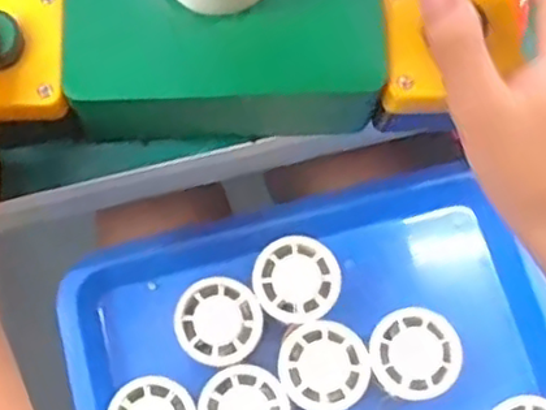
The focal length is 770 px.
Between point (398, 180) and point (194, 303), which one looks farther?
point (398, 180)

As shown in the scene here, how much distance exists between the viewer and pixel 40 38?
38.8 centimetres

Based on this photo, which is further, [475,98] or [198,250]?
[198,250]

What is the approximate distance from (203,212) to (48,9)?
253mm

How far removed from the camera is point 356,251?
56.7 cm

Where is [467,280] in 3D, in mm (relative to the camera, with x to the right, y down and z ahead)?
(136, 53, 559)

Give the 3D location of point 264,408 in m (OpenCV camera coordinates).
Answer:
(-0.006, 0.129, 0.494)

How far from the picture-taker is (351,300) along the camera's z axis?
1.847 ft

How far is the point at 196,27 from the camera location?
39.7 centimetres

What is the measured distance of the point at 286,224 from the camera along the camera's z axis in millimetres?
562

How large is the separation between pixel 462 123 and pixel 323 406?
234mm

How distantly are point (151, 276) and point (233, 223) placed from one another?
2.84 inches

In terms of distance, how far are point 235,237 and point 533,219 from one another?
26.0cm

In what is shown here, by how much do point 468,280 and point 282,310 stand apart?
0.139m

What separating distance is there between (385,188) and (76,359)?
0.249 metres

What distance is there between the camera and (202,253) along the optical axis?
56.2 centimetres

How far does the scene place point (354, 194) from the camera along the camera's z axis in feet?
1.860

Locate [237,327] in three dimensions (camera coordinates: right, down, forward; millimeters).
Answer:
(-24, 80, 507)

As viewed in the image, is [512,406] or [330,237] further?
[330,237]

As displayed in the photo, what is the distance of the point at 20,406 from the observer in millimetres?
369

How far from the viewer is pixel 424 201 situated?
0.561 meters

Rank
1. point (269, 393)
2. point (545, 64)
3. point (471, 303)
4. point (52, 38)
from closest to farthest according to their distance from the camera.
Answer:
point (545, 64) → point (52, 38) → point (269, 393) → point (471, 303)

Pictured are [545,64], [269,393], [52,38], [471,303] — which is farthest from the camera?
[471,303]
